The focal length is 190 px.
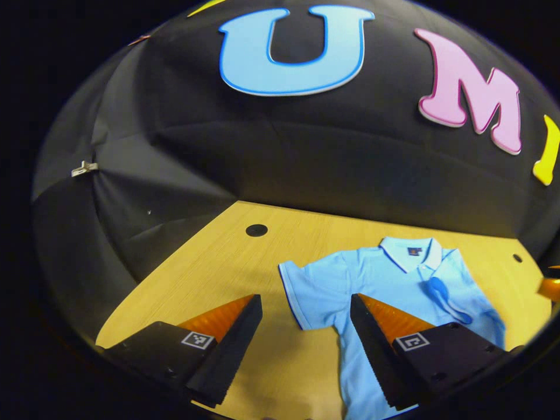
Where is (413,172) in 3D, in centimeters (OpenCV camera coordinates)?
(27.3, -9.3, 31.3)

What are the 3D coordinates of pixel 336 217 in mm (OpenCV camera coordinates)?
(146, 23, 473)

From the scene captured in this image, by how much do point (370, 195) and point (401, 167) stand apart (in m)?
0.109

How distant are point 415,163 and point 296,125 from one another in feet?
0.836

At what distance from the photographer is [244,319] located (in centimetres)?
10.4

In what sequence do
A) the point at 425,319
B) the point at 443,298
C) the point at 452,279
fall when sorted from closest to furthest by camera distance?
1. the point at 425,319
2. the point at 443,298
3. the point at 452,279

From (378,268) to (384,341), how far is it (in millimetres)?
284

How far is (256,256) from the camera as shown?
0.351 meters

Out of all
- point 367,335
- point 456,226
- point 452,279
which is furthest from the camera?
point 456,226

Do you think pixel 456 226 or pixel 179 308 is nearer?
pixel 179 308

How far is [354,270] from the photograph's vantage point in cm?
31.0

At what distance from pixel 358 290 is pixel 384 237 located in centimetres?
18.6

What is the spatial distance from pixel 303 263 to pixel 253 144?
11.64 inches

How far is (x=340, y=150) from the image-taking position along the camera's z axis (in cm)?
34.2

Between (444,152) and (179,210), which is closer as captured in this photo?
(444,152)

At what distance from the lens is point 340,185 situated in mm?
407

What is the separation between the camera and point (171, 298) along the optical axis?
0.248 meters

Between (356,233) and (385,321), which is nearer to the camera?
(385,321)

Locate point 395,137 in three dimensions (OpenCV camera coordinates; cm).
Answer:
(20.9, -15.8, 28.0)

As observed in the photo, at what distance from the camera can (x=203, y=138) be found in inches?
15.84

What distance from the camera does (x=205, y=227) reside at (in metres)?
0.446

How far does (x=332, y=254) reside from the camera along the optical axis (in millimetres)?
351

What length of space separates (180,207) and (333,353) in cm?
55.9
